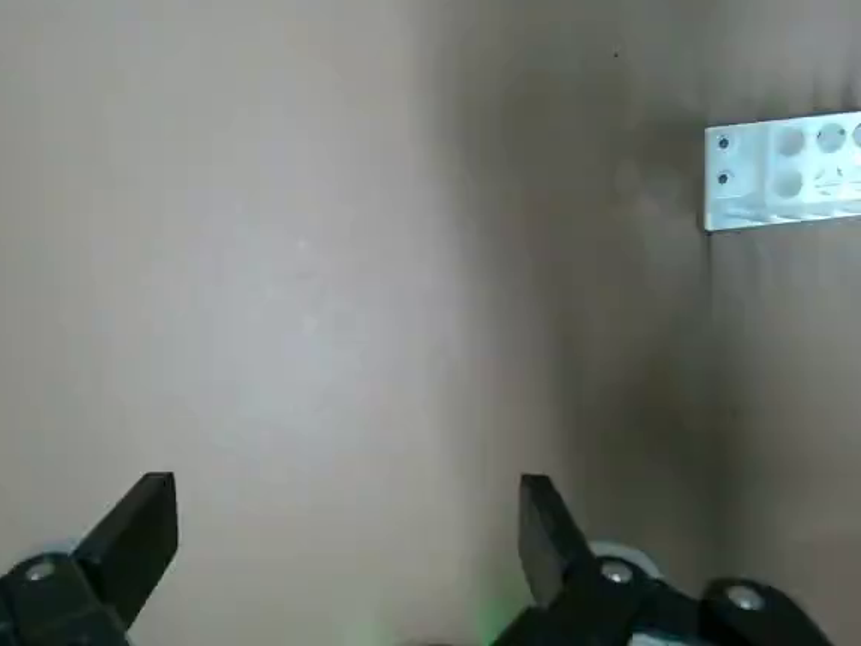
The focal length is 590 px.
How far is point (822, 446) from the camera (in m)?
0.632
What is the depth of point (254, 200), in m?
0.568
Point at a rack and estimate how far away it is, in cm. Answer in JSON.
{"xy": [786, 173], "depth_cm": 54.4}
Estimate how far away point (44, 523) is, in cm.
65.1
